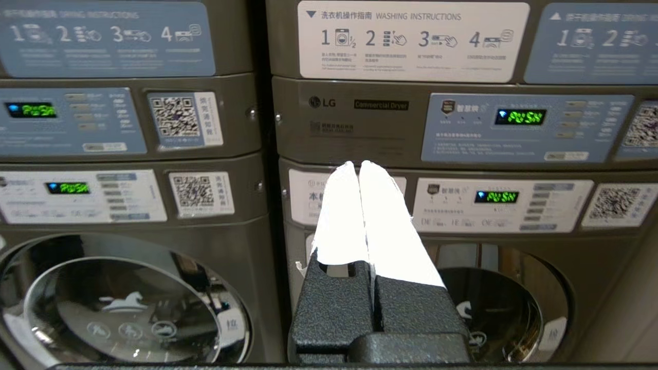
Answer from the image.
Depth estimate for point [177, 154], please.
0.541 m.
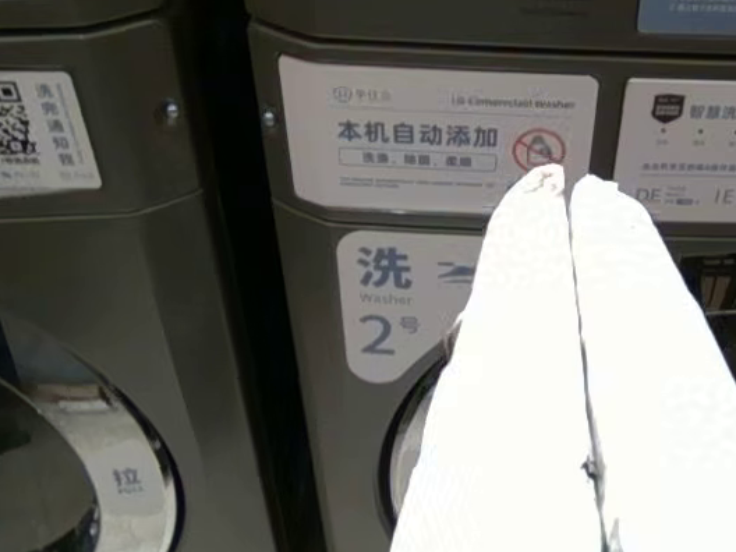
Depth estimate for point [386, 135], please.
0.571 m.
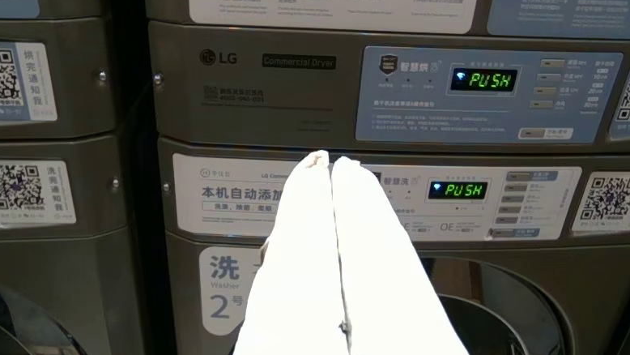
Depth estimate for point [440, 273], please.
0.711 m.
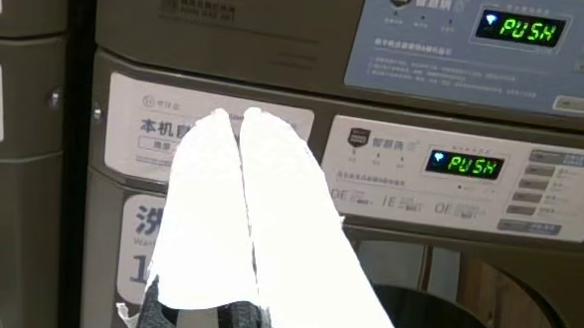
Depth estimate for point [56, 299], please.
0.764 m.
